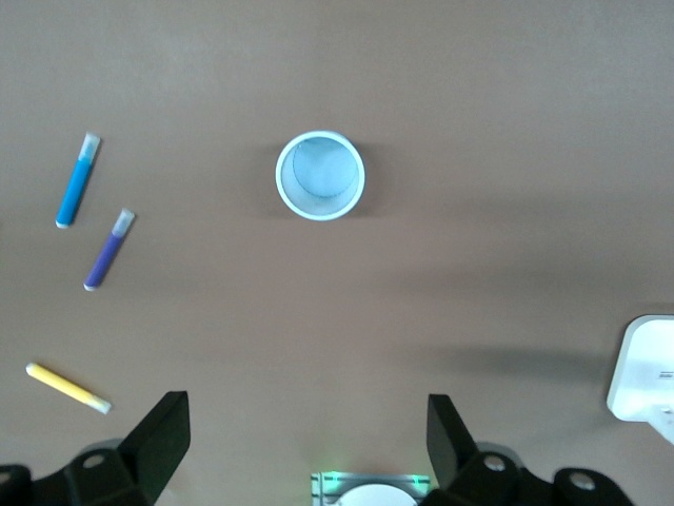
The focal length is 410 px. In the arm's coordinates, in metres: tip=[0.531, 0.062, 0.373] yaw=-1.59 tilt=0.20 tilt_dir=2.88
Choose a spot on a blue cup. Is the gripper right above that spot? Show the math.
Blue cup: at (319, 166)
Where the gripper would land: (341, 210)
Gap right in the image ≈ -0.026 m
Gap up in the image ≈ 0.058 m
Image right, in the arm's axes = (cos(yaw), sin(yaw)) = (cos(-1.59), sin(-1.59)) = (-0.019, -1.000)
Image up, in the arm's axes = (-sin(yaw), cos(yaw)) = (1.000, -0.019)
Move = gap right · image right + gap up · image up = -0.026 · (-0.019, -1.000) + 0.058 · (1.000, -0.019) = (0.058, 0.025) m
Target = tip + move = (0.531, 0.062) + (0.058, 0.025) = (0.589, 0.087) m
Length of the move = √(0.058² + 0.025²) = 0.063 m
Lined up (within 0.02 m)? 0.063 ≥ 0.02, so no
